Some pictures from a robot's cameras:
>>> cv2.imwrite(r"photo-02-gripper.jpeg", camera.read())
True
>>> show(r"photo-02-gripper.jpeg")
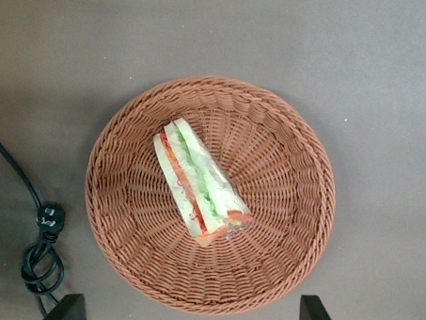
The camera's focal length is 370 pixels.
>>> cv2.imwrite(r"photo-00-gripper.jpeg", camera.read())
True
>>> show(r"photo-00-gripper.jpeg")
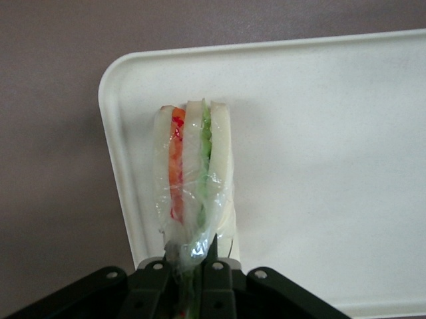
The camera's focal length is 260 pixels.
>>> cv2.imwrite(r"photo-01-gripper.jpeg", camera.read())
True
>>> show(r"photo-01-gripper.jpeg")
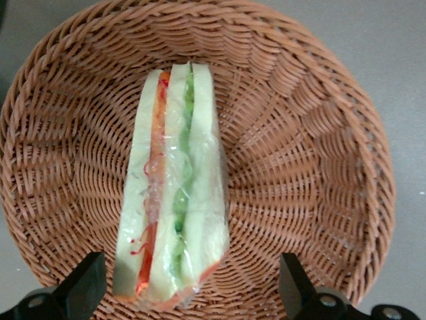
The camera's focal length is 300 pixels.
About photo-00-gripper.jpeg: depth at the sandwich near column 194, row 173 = 14 cm
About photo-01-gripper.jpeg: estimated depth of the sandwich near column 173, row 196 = 16 cm
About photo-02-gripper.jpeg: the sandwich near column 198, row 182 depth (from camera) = 37 cm
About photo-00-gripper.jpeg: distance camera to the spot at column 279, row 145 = 21 cm
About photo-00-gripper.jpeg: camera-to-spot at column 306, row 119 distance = 21 cm
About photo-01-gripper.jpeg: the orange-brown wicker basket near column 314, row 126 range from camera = 21 cm
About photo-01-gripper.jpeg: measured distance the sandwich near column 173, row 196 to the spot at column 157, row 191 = 1 cm
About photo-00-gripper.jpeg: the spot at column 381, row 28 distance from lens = 19 cm
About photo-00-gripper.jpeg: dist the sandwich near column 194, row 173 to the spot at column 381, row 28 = 17 cm
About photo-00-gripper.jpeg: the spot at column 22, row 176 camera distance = 22 cm
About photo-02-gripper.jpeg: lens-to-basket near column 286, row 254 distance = 45 cm
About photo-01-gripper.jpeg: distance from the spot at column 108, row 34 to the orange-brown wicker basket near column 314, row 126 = 16 cm
